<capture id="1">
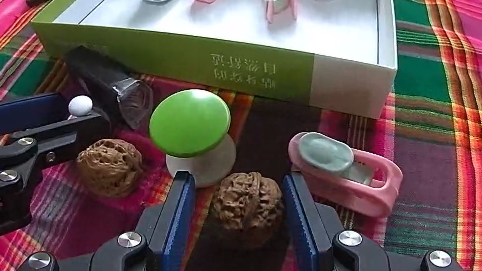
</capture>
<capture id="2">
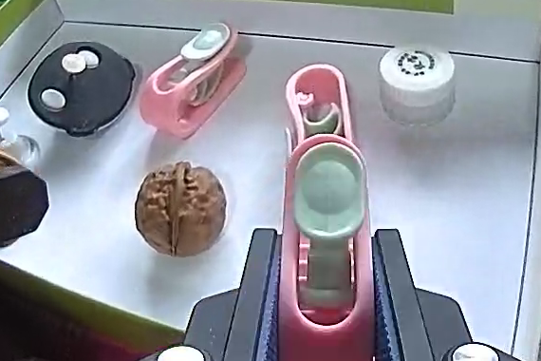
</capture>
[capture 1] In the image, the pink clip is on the right.
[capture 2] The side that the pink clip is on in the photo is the left.
